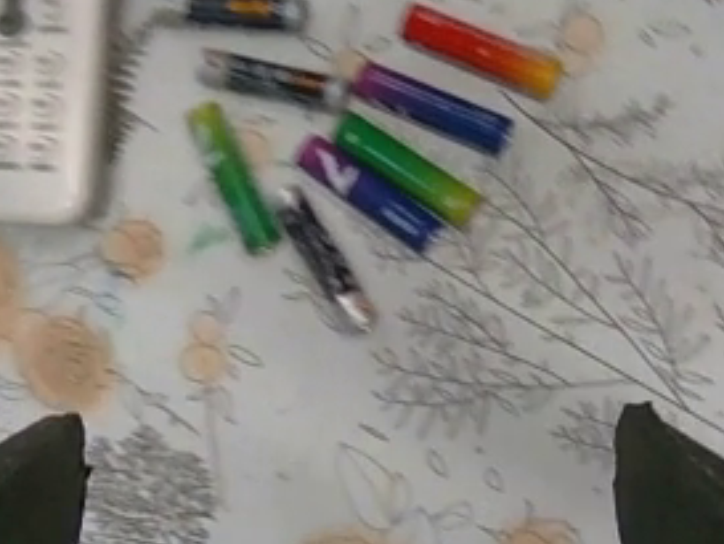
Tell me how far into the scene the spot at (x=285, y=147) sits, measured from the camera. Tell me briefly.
11.3 inches.
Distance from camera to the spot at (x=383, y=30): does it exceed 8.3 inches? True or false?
True.
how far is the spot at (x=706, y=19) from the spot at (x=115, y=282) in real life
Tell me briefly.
6.9 inches or so.
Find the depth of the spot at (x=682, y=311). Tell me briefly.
10.3 inches.
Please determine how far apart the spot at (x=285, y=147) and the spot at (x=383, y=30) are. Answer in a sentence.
They're about 1.6 inches apart.
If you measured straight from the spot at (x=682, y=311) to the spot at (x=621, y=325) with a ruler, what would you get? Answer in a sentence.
I'd say 0.6 inches.
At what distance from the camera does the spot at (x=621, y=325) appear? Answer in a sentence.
The spot at (x=621, y=325) sits about 10.5 inches away.
